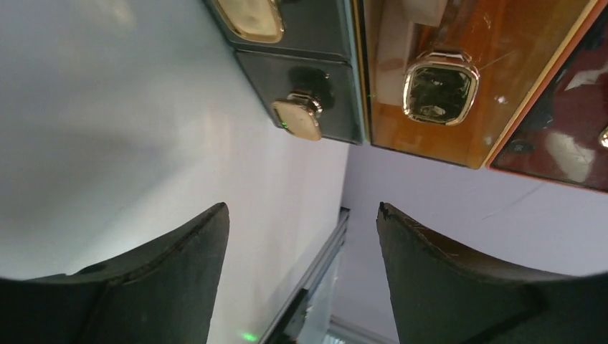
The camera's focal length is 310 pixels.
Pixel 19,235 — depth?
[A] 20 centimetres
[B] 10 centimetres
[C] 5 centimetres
B
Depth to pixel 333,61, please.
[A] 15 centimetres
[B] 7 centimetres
A
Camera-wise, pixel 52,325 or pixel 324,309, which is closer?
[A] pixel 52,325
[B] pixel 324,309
A
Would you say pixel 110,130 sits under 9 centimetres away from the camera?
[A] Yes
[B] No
B
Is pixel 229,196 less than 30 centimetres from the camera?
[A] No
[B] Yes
B
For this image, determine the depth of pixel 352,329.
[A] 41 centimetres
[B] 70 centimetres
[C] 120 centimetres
B
